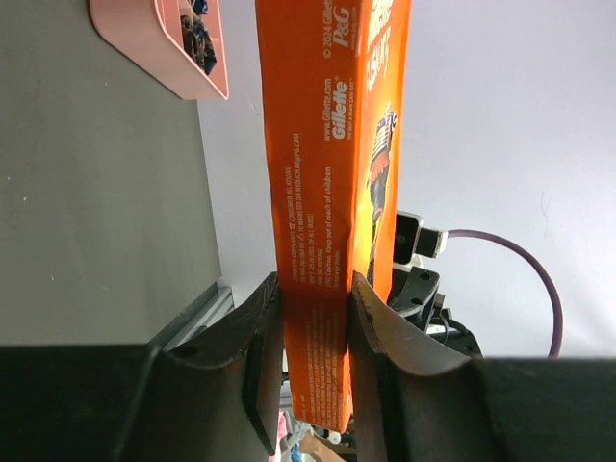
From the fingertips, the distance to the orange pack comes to 8.9 centimetres.
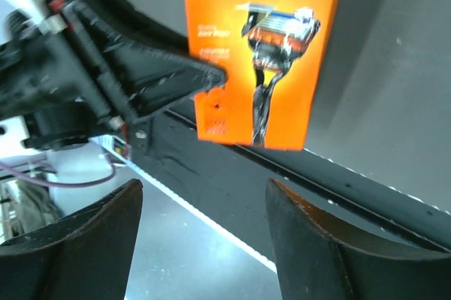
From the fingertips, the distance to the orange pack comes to 12.8 centimetres.
